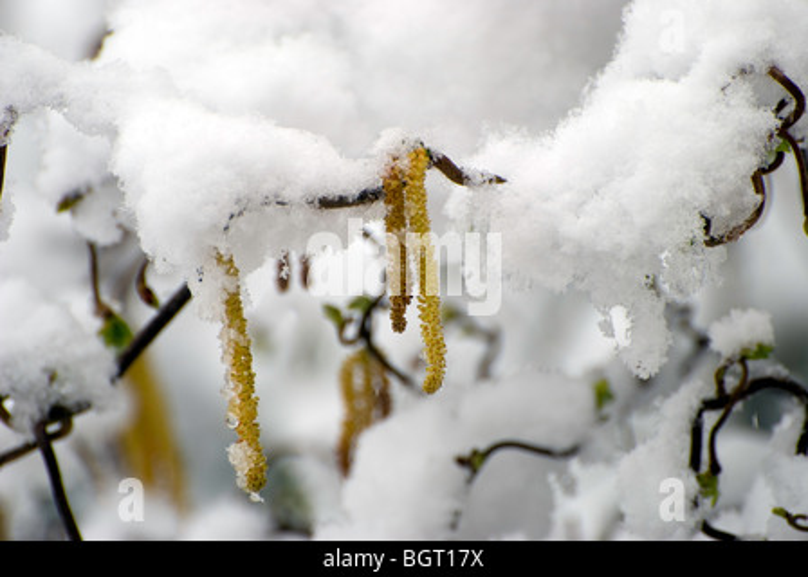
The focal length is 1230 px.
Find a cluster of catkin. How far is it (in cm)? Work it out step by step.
Position in the image: (415, 253)
Opposite edges: (399, 159), (430, 392)
Size in pixels = sqrt((430 - 399)^2 + (392 - 159)^2) = 235 px
True size: about 4.7 cm
Distance from the camera = focal length * true size / size in pixels = 1230 * 4.7 / 235 = 24.6 cm
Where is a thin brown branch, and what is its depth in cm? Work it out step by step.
Position in the image: (509, 444)
Opposite edges: (455, 460), (578, 448)
Size in pixels = sqrt((578 - 455)^2 + (460 - 448)^2) = 124 px
True size: about 3.6 cm
Distance from the camera = focal length * true size / size in pixels = 1230 * 3.6 / 124 = 35.7 cm
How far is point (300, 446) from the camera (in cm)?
44.0
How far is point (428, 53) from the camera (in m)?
0.312
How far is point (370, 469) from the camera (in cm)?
36.2
